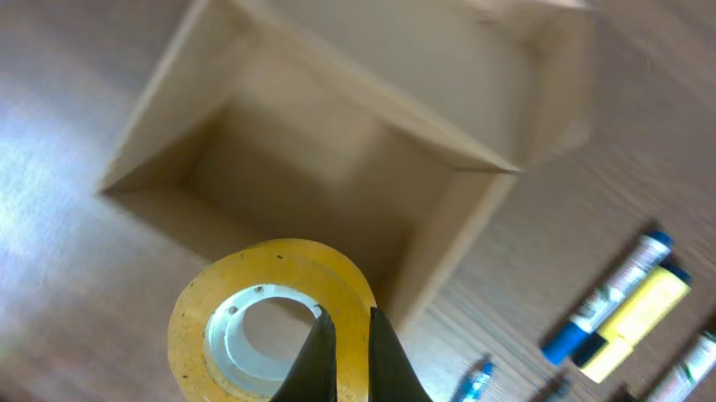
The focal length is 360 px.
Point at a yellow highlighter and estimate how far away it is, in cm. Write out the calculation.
Location: (665, 288)
Endpoints: (584, 372), (681, 270)
Apparent span = √((681 − 584)² + (372 − 270)²) = 141 px
Physical span ≈ 11.6 cm
Distance from the camera = focal length × physical span / apparent span = 360 × 11.6 / 141 = 29.6 cm
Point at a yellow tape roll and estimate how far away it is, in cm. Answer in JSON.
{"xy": [297, 269], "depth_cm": 9.1}
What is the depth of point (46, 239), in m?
0.309
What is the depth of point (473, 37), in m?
0.286
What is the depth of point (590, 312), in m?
0.300
